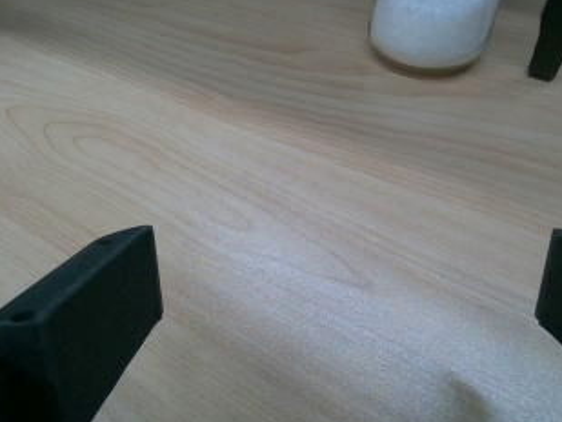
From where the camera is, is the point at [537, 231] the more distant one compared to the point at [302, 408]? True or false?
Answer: true
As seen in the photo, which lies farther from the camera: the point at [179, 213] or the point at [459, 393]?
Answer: the point at [179, 213]
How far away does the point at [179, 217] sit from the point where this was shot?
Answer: approximately 0.141 m
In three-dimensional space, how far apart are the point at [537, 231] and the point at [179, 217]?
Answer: approximately 0.126 m
